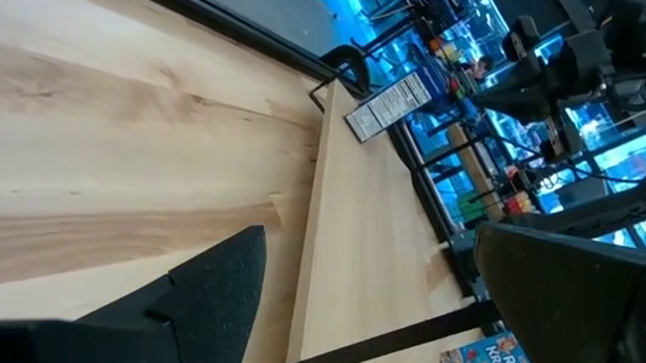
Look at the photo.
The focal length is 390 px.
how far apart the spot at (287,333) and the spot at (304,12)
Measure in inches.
152.3
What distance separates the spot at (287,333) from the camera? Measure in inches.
12.3
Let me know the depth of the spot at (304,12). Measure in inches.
147.9
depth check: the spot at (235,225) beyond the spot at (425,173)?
no
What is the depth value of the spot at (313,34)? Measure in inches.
145.7
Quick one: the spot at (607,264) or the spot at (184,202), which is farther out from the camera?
spot at (184,202)
